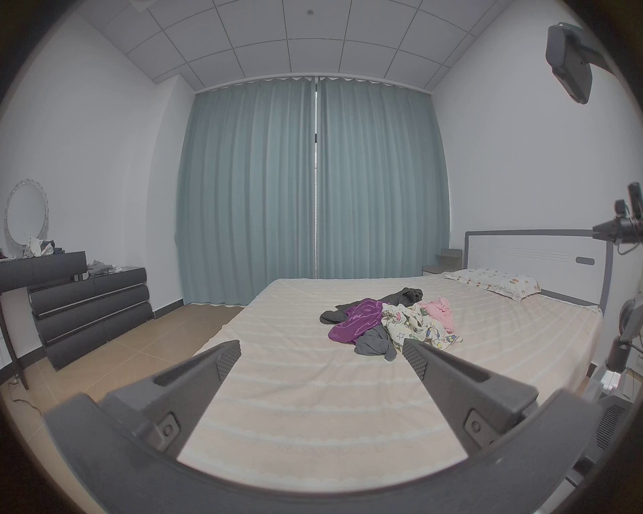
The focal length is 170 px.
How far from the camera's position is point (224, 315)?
164.2cm

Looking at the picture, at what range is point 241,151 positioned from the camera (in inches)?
64.51

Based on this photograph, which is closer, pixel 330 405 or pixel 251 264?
pixel 330 405

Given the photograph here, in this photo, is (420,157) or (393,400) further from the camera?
(420,157)

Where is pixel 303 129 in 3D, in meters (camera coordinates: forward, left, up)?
(1.634, 0.183, 1.399)

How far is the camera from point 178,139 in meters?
1.472

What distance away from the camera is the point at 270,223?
5.642 feet

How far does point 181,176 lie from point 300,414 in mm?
2479

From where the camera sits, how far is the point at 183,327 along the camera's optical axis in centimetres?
129.2

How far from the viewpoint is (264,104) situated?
158.9cm

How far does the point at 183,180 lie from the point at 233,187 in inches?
28.59

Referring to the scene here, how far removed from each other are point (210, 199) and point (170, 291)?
3.814ft

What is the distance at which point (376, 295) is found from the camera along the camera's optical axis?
1.036 metres

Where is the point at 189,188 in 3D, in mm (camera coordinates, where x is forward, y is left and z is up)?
(1647, 1526, 798)

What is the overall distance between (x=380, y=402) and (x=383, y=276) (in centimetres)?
163.0

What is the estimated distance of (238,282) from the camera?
1783 mm

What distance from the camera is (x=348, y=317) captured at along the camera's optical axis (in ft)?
2.086

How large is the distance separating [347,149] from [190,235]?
78.93 inches

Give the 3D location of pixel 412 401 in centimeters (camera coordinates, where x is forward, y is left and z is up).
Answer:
(27.4, -19.6, -30.9)

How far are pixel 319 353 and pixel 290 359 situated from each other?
0.091 metres
